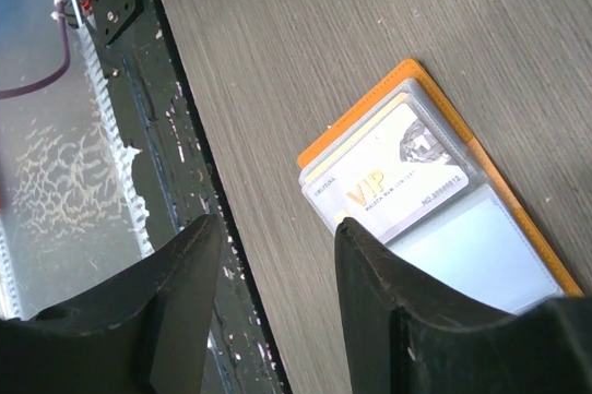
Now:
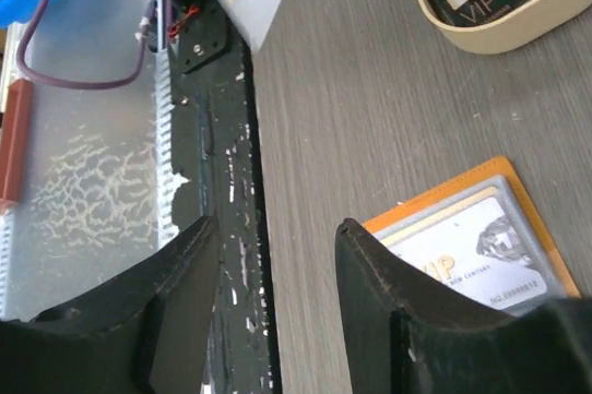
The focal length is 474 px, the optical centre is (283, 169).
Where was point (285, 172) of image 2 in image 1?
[222, 121]
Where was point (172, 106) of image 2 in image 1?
[105, 80]
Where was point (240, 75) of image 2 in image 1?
[159, 33]
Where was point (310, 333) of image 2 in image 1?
[280, 268]
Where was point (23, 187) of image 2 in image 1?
[1, 192]
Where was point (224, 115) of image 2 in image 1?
[155, 77]
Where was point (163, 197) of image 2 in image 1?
[122, 171]
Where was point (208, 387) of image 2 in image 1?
[209, 339]
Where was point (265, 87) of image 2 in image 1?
[184, 39]
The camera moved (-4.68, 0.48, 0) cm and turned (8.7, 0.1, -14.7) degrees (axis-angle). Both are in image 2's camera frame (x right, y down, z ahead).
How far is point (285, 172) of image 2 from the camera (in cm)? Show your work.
Same point in image 1: (222, 121)
Lens distortion: small
With the camera's turn undone = (222, 121) rotated by (-8.7, -0.1, 14.7) degrees = (226, 178)
Disparity in x = 226 - 285 = -59 px
Pixels from centre = 226 - 283 = -57 px
Depth = (focal length * move right - pixels from centre * move ahead) / disparity = (474 * (-4.68) - (-57) * 0) / (-59) = (-2218.32 - 0) / (-59) = -2218.32 / (-59) = 37.6 cm
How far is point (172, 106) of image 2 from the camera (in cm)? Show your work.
Same point in image 1: (105, 80)
Lens distortion: small
With the camera's turn undone = (105, 80) rotated by (-8.7, -0.1, 14.7) degrees = (127, 111)
Disparity in x = 127 - 172 = -45 px
Pixels from centre = 127 - 283 = -156 px
Depth = (focal length * move right - pixels from centre * move ahead) / disparity = (474 * (-4.68) - (-156) * 0) / (-45) = (-2218.32 - 0) / (-45) = -2218.32 / (-45) = 49.3 cm
